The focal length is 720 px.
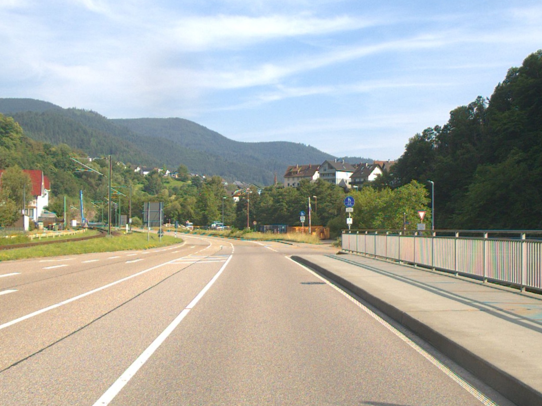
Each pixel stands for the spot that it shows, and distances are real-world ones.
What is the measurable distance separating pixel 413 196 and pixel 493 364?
236ft

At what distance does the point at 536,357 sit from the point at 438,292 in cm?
744

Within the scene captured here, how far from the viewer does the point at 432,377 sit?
722 centimetres

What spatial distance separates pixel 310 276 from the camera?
2272 centimetres

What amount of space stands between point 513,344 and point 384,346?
1.76 m

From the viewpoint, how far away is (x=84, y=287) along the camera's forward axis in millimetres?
18182

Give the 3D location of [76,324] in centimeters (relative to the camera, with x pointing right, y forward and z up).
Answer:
(-302, 1119, -180)

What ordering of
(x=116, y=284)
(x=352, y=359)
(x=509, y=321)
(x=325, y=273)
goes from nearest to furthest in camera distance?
1. (x=352, y=359)
2. (x=509, y=321)
3. (x=116, y=284)
4. (x=325, y=273)

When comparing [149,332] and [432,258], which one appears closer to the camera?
[149,332]

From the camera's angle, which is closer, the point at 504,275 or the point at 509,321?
the point at 509,321

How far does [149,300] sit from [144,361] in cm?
704

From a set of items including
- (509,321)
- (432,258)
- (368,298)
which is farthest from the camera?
(432,258)

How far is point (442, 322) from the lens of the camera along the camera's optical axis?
10.0 meters

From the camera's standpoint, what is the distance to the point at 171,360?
8.12 metres

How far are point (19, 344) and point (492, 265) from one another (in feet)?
36.2

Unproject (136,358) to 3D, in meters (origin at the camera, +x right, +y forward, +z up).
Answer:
(-1.55, 8.25, -1.72)

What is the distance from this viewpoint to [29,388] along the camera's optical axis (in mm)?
6597

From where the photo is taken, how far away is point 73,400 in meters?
6.21

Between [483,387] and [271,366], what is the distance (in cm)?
230

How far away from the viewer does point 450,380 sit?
7.12 meters

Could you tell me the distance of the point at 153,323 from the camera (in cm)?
1127

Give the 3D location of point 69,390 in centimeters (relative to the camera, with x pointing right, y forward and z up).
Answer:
(-185, 659, -165)

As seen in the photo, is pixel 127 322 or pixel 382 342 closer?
pixel 382 342
